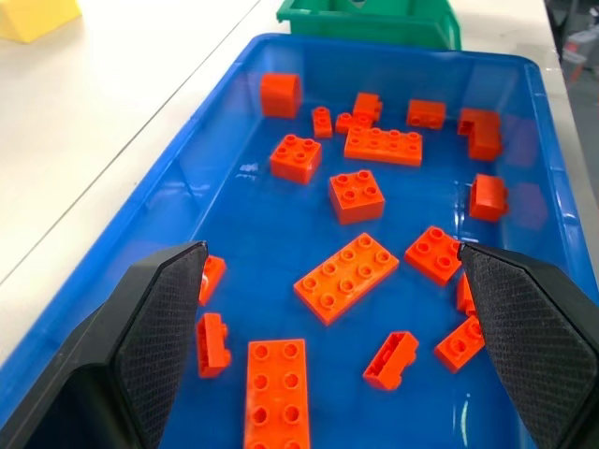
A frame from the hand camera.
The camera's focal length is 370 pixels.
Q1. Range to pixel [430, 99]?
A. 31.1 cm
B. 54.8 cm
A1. A. 31.1 cm

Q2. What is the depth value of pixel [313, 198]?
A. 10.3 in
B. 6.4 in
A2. A. 10.3 in

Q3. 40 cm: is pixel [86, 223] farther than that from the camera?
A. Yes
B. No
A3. B. No

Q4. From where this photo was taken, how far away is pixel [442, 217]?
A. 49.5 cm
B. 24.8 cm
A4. B. 24.8 cm

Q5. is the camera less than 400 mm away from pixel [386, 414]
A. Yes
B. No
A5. A. Yes

